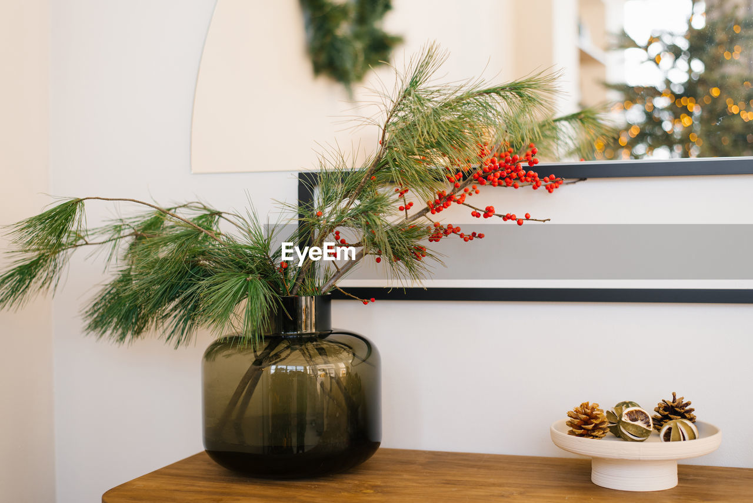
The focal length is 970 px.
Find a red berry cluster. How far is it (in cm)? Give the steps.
Pixel: (512, 170)
Opposite edges: (480, 165), (561, 178)
Size in the image = sqrt((561 - 480)^2 + (178 - 165)^2) = 82 px
Physical size ≈ 10.3 cm
Distance = focal length * physical size / size in the image = 970 * 10.3 / 82 = 121.8 cm
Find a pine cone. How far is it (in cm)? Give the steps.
Pixel: (587, 421)
Opposite edges: (567, 416), (608, 425)
Size in the image = sqrt((608 - 567)^2 + (425 - 416)^2) = 42 px
Physical size ≈ 5.1 cm
Distance = focal length * physical size / size in the image = 970 * 5.1 / 42 = 117.8 cm
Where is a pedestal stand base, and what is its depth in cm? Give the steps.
Pixel: (634, 475)
Opposite edges: (591, 472), (676, 476)
Size in the image = sqrt((676 - 591)^2 + (476 - 472)^2) = 85 px
Physical size ≈ 10.1 cm
Distance = focal length * physical size / size in the image = 970 * 10.1 / 85 = 115.3 cm
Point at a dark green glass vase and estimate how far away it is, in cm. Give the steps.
Pixel: (293, 397)
Opposite edges: (204, 432), (379, 362)
Size in the image = sqrt((379 - 204)^2 + (432 - 362)^2) = 188 px
Physical size ≈ 23.0 cm
Distance = focal length * physical size / size in the image = 970 * 23.0 / 188 = 118.7 cm
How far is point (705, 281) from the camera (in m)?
1.293
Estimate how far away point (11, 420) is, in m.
1.441
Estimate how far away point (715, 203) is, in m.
1.295
